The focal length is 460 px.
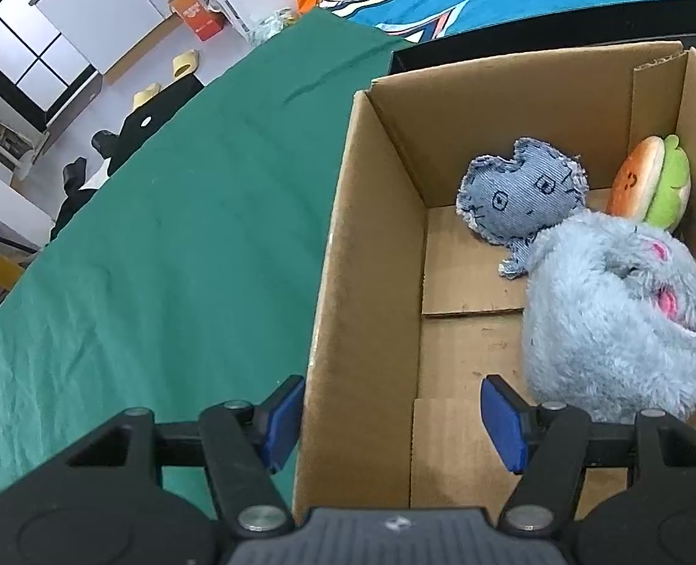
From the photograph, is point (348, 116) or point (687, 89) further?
point (348, 116)

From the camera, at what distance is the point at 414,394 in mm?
199

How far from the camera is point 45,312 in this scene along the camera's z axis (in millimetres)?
463

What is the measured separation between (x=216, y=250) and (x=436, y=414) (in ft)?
0.742

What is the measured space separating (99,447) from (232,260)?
260 mm

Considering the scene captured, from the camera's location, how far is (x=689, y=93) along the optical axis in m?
0.132

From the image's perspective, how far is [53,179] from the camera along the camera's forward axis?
1.949 metres

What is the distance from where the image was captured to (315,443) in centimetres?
12.3

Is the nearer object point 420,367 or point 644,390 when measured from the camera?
point 644,390

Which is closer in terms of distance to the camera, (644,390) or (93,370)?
(644,390)

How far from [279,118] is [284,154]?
51mm

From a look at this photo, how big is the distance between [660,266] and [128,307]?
393mm

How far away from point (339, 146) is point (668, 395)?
28.3cm

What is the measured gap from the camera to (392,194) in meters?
0.197

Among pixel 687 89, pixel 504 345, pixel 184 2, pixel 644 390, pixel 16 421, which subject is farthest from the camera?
pixel 184 2

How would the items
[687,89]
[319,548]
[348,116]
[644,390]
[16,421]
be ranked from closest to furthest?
[319,548] < [644,390] < [687,89] < [348,116] < [16,421]

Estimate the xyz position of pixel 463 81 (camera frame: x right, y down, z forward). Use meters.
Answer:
(0.046, -0.082, 0.169)

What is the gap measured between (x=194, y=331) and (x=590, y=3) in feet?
1.339

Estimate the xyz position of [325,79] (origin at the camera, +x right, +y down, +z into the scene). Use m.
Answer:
(-0.023, -0.183, 0.385)

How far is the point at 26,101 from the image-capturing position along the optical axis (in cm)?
224.1

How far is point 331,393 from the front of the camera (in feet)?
0.442

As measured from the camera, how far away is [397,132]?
199 mm

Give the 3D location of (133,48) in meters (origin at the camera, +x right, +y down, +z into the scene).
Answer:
(-1.175, -1.225, 2.014)
